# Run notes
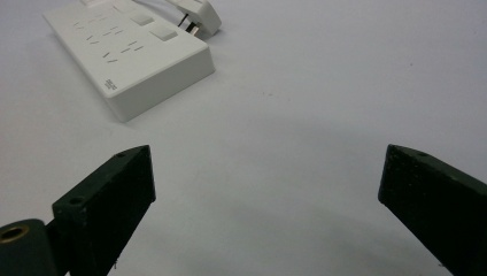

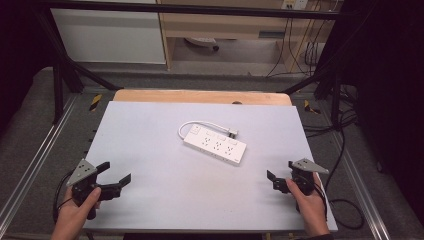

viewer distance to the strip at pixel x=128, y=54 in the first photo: 198 mm
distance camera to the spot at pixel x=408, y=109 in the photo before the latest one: 163 mm
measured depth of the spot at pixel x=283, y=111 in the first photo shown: 174 mm
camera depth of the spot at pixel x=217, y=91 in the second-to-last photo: 196 mm
